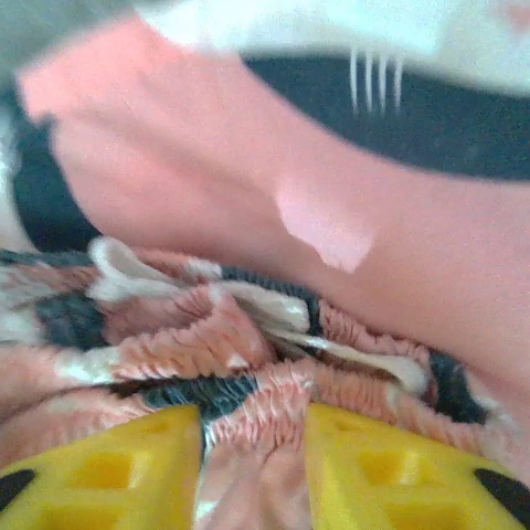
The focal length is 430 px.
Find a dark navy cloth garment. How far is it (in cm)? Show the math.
Position in the image: (435, 124)
Opposite edges: (413, 165), (430, 77)
Apparent span = √((430 - 413)² + (165 - 77)²) = 90 px
Real span ≈ 1.6 cm
Depth = focal length × real span / apparent span = 430 × 1.6 / 90 = 7.6 cm
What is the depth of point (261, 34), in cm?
8.7
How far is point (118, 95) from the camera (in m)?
0.102
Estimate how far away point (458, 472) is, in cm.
6.2
